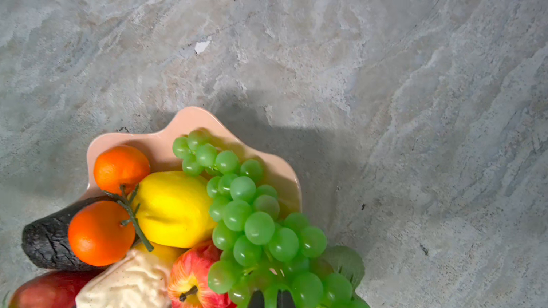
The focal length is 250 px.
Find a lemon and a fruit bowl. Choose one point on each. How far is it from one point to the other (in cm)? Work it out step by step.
Lemon: at (173, 216), depth ≈ 19.6 cm
Fruit bowl: at (153, 143), depth ≈ 23.5 cm
Gap across the image ≈ 6.7 cm
Depth gap = 23.5 − 19.6 = 3.9 cm
Distance = √(gap across the image² + depth gap²) = √(6.7² + 3.9²) = 7.8 cm
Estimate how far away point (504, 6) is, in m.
0.235
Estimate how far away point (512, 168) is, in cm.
21.2
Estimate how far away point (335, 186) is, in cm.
23.9
